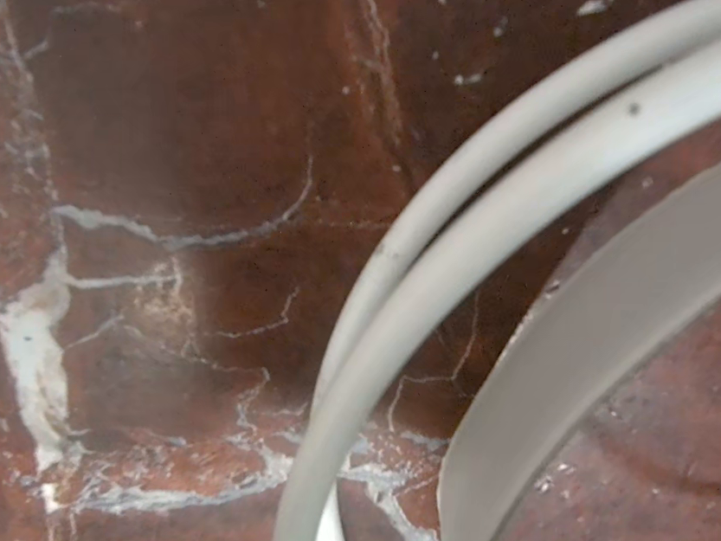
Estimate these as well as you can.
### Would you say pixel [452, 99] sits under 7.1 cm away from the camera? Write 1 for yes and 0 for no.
0

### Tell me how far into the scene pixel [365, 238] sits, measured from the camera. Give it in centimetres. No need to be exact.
10 cm.

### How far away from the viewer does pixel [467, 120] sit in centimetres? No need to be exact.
10 cm.

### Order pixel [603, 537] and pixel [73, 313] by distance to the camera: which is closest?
Pixel [73, 313].

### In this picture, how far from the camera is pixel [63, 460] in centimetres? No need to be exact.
12 cm.

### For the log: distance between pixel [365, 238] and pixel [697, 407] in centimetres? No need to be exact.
8 cm.

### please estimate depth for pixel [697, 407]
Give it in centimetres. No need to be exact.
12 cm.

